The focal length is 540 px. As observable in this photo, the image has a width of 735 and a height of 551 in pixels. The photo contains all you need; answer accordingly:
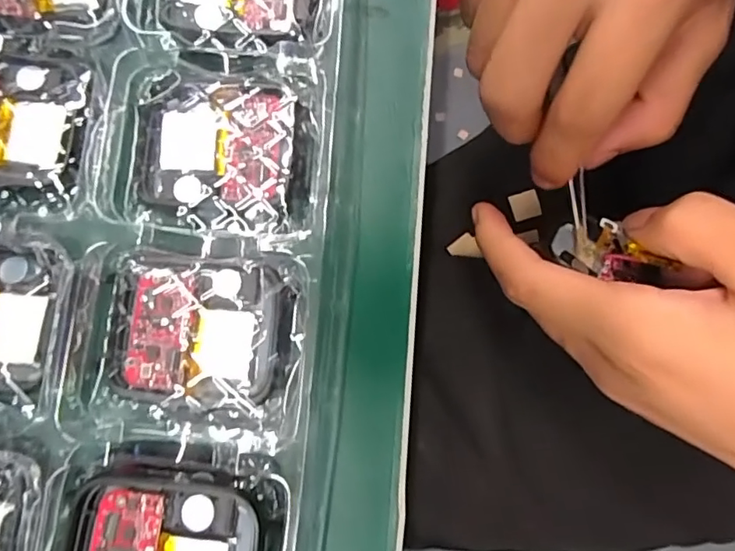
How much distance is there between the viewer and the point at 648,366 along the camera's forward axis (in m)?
0.174

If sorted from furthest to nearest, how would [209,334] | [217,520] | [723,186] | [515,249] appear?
[723,186], [515,249], [209,334], [217,520]

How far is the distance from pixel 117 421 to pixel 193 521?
30mm

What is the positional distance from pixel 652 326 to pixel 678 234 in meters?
0.035

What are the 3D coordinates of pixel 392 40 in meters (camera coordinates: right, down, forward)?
(0.007, -0.069, 0.161)

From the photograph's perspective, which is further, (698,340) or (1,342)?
(698,340)

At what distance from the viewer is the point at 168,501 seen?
0.118 m

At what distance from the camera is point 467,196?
0.313m

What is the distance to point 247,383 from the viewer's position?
5.29 inches

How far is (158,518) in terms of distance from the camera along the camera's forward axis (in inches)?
4.65

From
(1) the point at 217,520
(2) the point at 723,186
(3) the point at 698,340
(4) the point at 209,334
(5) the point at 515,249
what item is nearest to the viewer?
(1) the point at 217,520

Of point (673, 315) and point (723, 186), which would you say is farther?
point (723, 186)

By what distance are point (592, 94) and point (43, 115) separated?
0.163 meters

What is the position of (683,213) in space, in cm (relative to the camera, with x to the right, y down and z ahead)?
(10.3, -2.0, 18.5)

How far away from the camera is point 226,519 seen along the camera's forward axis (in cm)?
11.8

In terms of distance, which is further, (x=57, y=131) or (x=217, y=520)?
(x=57, y=131)

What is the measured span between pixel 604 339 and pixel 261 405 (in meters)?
0.113

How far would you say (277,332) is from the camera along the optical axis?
5.50 inches

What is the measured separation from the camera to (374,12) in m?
0.160

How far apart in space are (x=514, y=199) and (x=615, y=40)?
15.1 cm

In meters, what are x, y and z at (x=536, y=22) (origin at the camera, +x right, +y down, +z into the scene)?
(0.051, -0.077, 0.168)

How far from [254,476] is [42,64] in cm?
12.1

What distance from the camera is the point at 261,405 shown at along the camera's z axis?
0.132m
